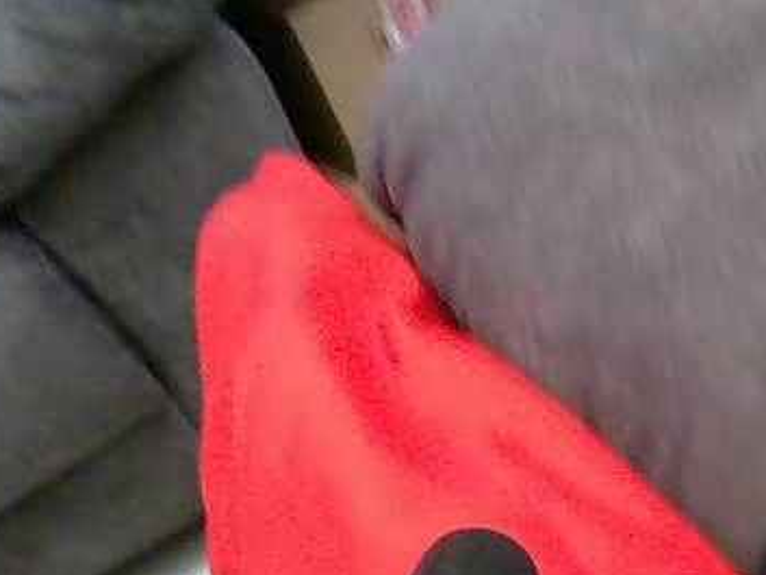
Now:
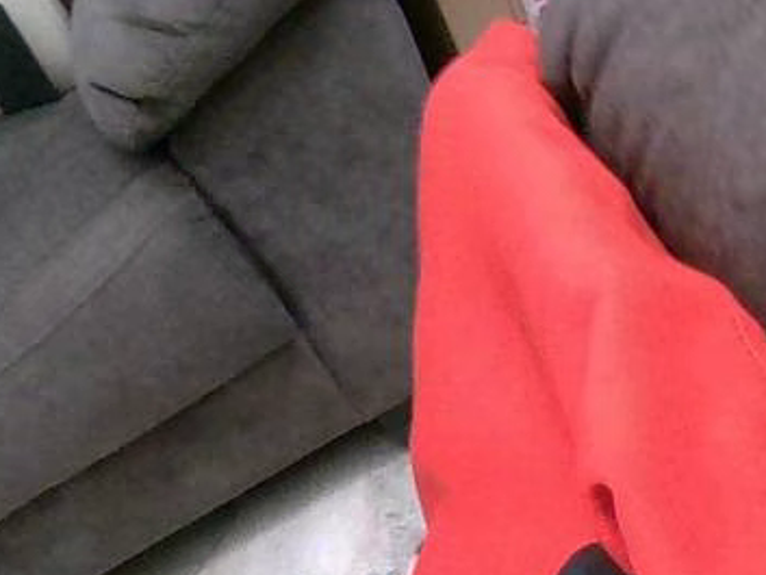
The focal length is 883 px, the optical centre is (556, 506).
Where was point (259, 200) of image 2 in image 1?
[119, 268]
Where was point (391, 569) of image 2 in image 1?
out of view
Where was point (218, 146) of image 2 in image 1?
[71, 214]
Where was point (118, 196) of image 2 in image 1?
out of view
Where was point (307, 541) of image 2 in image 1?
out of view
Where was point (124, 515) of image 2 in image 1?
out of view
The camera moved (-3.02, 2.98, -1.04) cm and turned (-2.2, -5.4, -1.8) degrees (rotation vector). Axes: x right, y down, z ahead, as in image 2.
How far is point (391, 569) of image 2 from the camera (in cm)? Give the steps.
Match in image 1: out of view, so can't triangulate
Depth: about 94.5 cm
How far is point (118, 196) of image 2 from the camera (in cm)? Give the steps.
Match in image 1: out of view, so can't triangulate
Depth: about 74.9 cm
